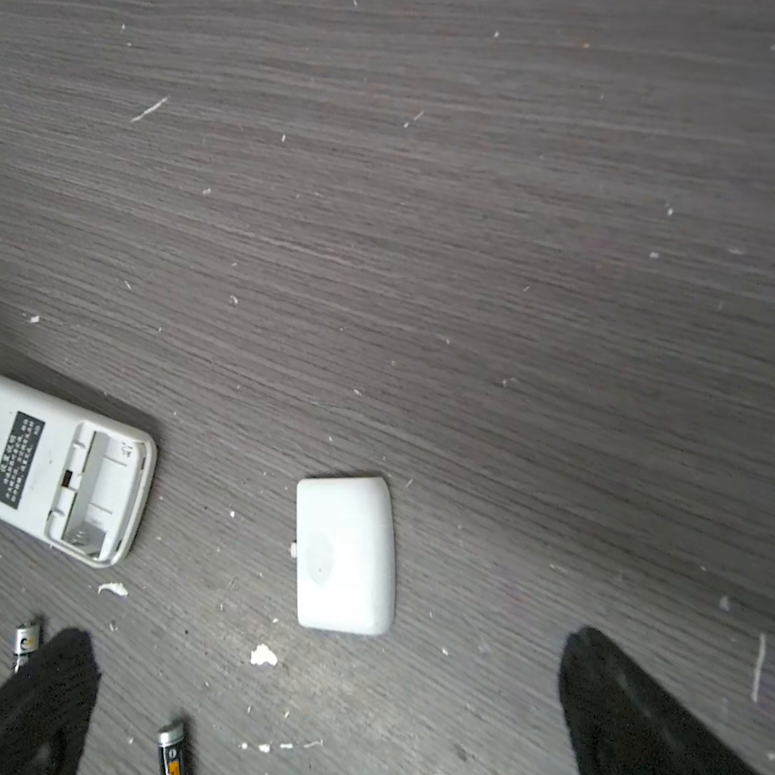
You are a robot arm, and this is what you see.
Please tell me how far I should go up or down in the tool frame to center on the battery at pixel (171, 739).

It's 4.9 in down.

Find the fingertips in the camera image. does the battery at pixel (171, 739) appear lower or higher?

The battery at pixel (171, 739) is lower in the camera image.

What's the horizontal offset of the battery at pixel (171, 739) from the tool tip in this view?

About 2.3 in to the left.

